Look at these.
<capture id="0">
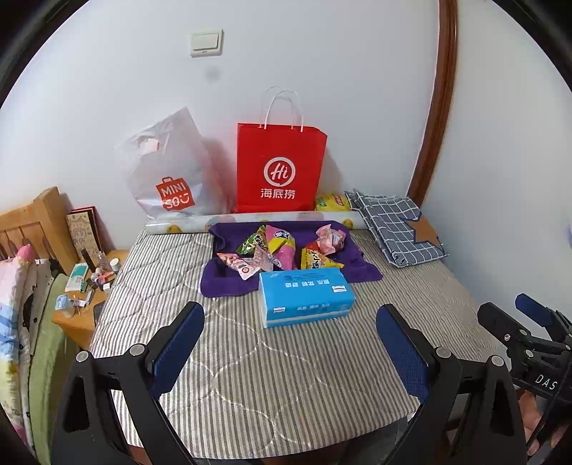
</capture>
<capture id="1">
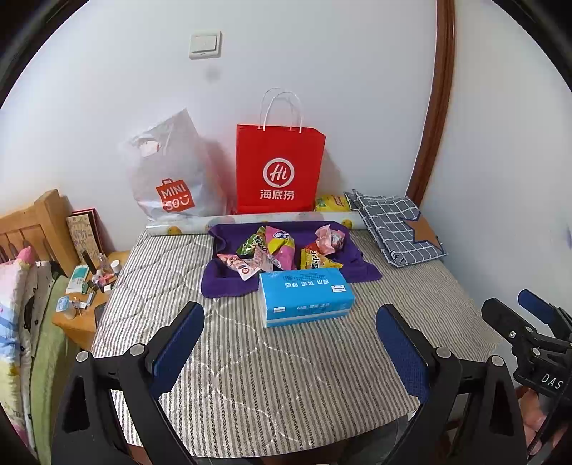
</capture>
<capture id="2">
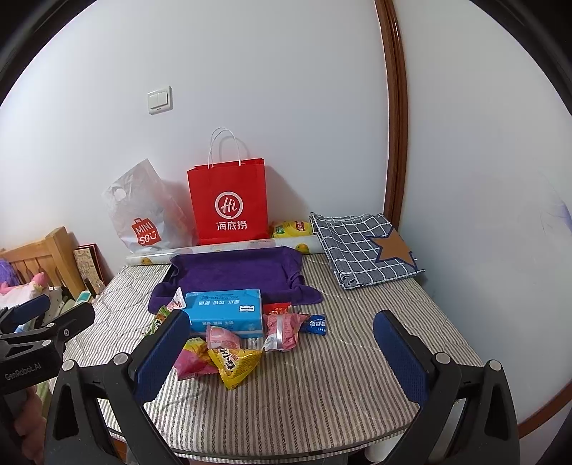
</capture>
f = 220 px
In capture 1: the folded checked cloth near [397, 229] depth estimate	0.639 m
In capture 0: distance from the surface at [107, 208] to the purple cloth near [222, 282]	0.628 m
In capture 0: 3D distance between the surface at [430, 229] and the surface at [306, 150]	0.492 m
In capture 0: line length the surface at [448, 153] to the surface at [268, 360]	0.854 m
